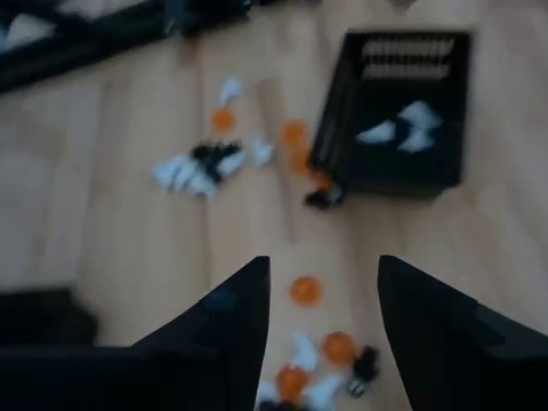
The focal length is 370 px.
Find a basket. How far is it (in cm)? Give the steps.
Position in the image: (402, 67)
Edge pixels: (383, 193), (395, 31)
Span in pixels = √((395 − 383)² + (193 − 31)²) = 162 px
Physical span ≈ 14.4 cm
Distance = focal length × physical span ÷ span in pixels = 370 × 14.4 ÷ 162 = 32.9 cm
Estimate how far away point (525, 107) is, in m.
0.325
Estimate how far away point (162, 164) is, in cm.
38.9
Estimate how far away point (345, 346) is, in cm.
26.6
